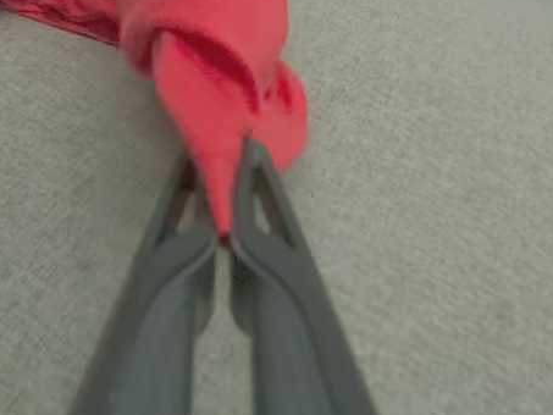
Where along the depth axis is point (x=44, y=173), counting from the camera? 172 millimeters.
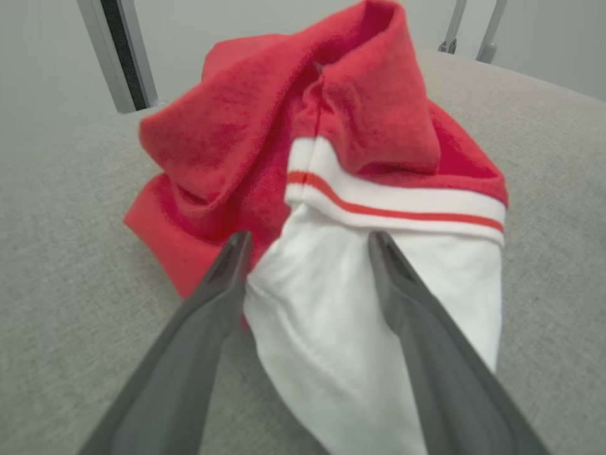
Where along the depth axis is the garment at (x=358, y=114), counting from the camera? 94 millimeters.
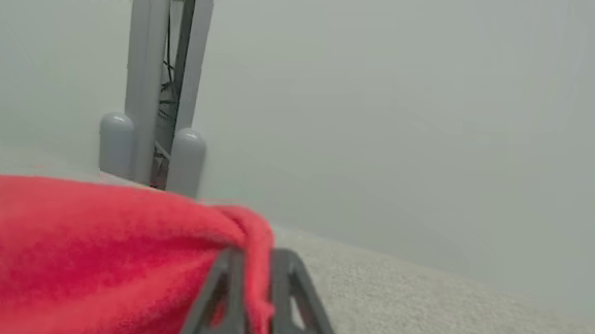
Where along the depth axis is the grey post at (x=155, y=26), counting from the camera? 528 millimeters.
